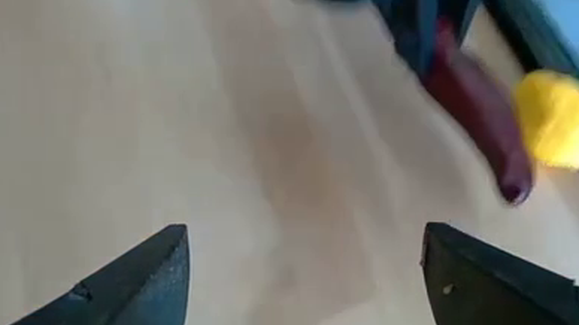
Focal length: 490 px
1. Could you tell me how far apart the spot at pixel [402, 258] and the spot at pixel [294, 313] really are?
8 cm
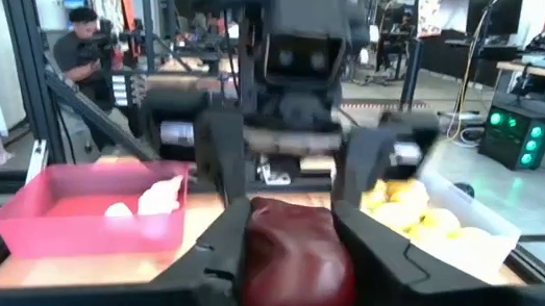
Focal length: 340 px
2. Could you tell me how far apart the spot at pixel [292, 199] and the spot at pixel [200, 258] really are?
59 cm
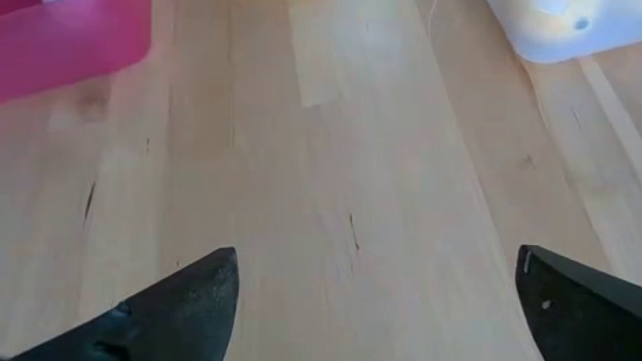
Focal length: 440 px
3. Could you tell me how far apart the spot at pixel [583, 31] and the spot at pixel [318, 23] really are?
18 cm
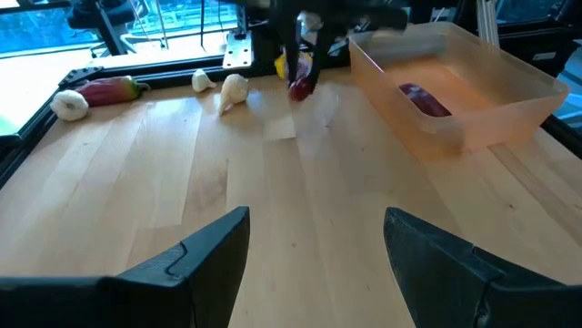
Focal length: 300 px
4. Could you tell me how far apart the spot at pixel [209, 112] and the spot at pixel [187, 169] really are?
13 cm
